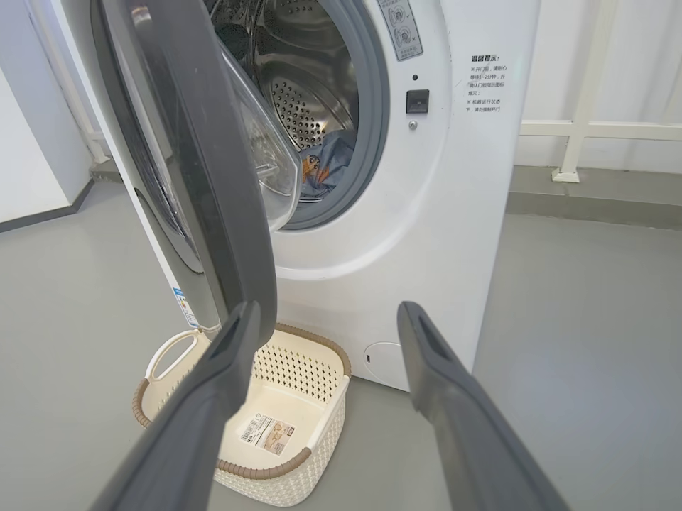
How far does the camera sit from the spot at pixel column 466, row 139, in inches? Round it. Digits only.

13

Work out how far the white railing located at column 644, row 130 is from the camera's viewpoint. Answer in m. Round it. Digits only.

0.90

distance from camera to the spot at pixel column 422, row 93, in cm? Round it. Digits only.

34

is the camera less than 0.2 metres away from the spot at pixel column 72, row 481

no

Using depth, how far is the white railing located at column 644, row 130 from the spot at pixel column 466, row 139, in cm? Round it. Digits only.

90

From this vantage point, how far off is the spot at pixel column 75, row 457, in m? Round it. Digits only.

0.52

